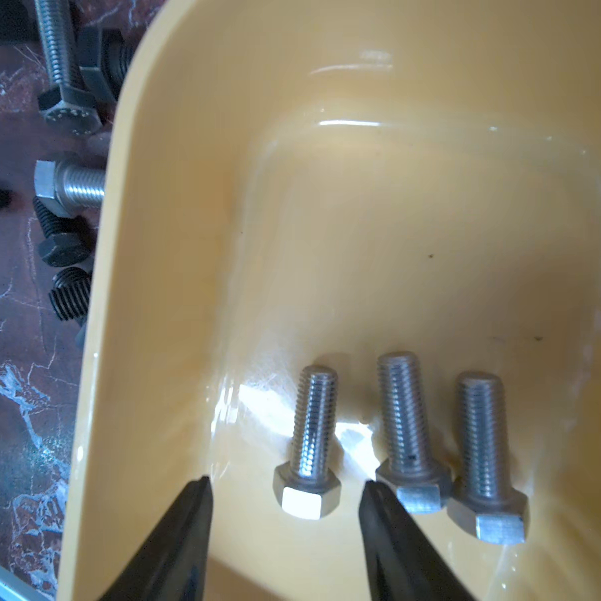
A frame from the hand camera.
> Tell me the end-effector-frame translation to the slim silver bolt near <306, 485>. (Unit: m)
0.008 m to the right, 0.027 m down, 0.024 m forward.
